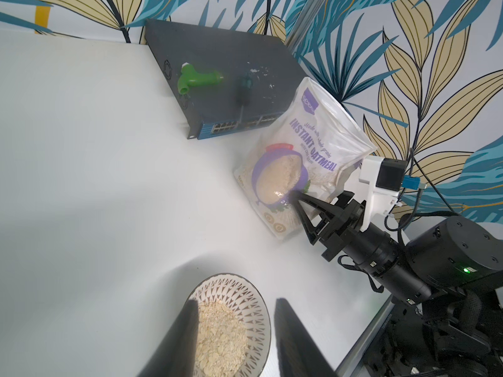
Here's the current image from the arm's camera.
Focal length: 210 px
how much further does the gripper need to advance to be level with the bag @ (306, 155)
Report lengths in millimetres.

231mm more.

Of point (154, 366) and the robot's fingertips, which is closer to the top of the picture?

The robot's fingertips are nearer the top of the picture than point (154, 366).

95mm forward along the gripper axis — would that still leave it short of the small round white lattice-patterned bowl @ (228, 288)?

Yes

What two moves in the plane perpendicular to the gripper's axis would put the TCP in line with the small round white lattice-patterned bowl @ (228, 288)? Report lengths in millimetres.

You'd move 9mm left and 154mm down.

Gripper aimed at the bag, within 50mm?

No

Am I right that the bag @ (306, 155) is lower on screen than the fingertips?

No.

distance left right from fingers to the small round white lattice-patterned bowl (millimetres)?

From here, 9mm left.

